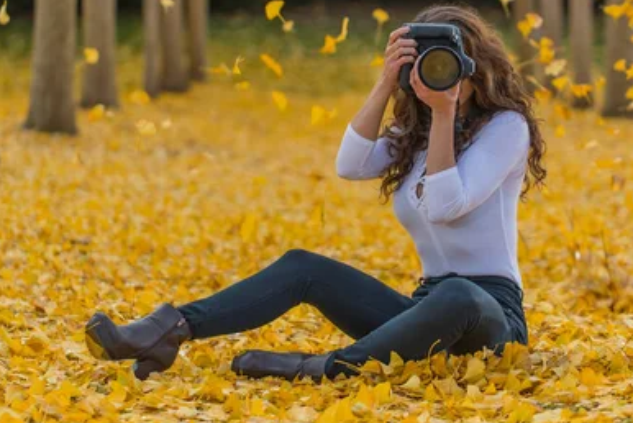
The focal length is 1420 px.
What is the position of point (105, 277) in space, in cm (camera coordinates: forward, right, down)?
(733, -108, 34)

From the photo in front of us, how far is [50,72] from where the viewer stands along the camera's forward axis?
525 inches

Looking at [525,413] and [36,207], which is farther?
[36,207]

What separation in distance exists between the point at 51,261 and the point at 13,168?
11.6 feet

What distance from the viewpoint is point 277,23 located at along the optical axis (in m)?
31.3

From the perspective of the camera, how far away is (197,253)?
325 inches

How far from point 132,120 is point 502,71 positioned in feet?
37.9

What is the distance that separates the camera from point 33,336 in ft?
18.3

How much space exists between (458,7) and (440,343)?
48.8 inches

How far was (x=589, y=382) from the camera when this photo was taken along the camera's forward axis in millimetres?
4694

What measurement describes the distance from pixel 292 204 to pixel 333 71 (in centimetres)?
1599

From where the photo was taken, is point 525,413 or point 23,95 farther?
point 23,95

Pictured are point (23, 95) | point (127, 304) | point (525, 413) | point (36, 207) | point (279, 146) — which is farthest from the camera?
point (23, 95)

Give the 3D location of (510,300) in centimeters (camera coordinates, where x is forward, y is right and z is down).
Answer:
(496, 68, 31)

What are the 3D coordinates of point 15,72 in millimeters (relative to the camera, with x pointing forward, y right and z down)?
(24437, -5157, -2377)

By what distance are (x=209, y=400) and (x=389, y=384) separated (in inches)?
24.2

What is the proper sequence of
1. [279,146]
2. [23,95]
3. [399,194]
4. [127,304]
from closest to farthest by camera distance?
[399,194] < [127,304] < [279,146] < [23,95]

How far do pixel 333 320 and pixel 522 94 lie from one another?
106 cm

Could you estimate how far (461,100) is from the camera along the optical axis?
4.99 meters

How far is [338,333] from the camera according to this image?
6108mm

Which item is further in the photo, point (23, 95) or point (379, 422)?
point (23, 95)

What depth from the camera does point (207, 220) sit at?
31.0ft

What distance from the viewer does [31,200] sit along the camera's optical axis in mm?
9395
